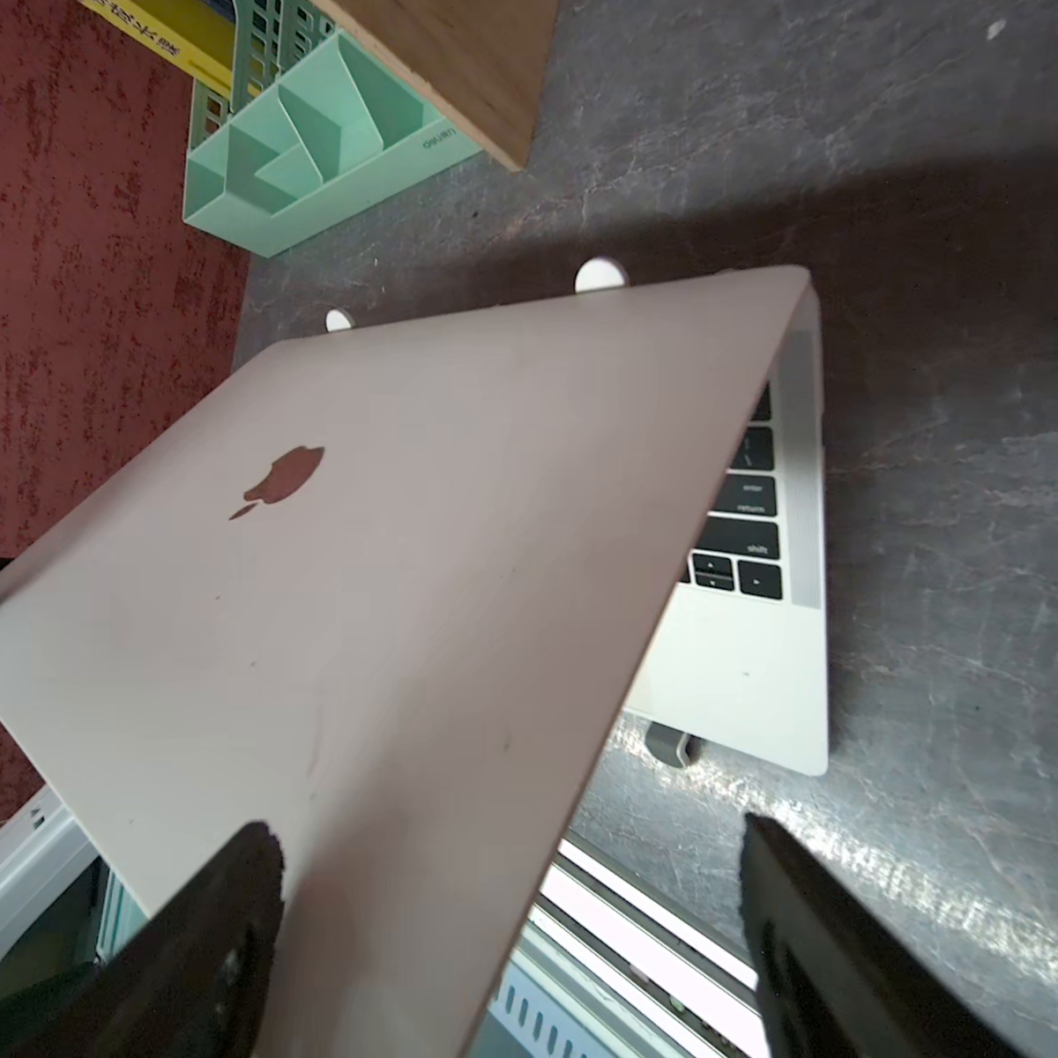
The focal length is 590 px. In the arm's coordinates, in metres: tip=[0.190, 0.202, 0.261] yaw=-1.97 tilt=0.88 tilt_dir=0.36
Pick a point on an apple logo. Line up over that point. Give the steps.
Apple logo: pixel (290, 472)
Going straight down, the gripper lands at: (503, 858)
Error right in the picture ~ -0.141 m
Error up in the picture ~ 0.084 m
Picture right, in the arm's axes = (cos(yaw), sin(yaw)) = (cos(-1.97), sin(-1.97)) = (-0.389, -0.921)
Picture up, in the arm's axes = (-sin(yaw), cos(yaw)) = (0.921, -0.389)
Move = error right * picture right + error up * picture up = -0.141 * (-0.389, -0.921) + 0.084 * (0.921, -0.389) = (0.132, 0.097) m
New position = tip + move = (0.190, 0.202) + (0.132, 0.097) = (0.322, 0.299) m
Distance to move = sqrt(0.132**2 + 0.097**2) = 0.164 m
Lined up before the move (within 0.02 m)? 0.164 >= 0.02, so no
